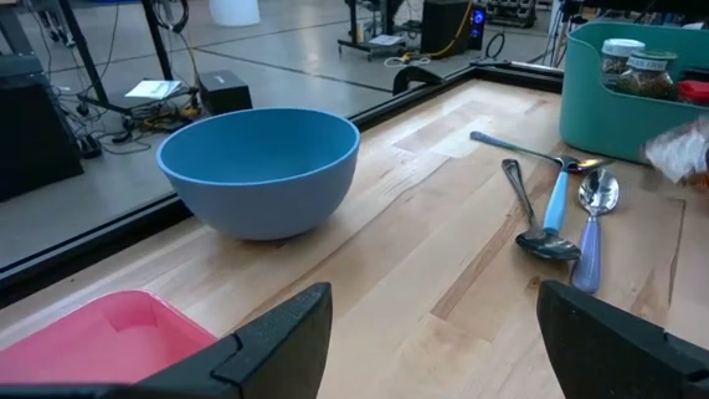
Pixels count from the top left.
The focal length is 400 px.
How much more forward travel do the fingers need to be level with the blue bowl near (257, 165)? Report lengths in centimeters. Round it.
27
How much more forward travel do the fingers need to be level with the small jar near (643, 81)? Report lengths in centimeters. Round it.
35
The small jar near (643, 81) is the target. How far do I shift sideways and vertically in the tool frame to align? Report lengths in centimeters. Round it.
right by 24 and up by 6
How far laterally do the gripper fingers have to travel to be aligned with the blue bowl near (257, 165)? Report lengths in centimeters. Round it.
left by 14
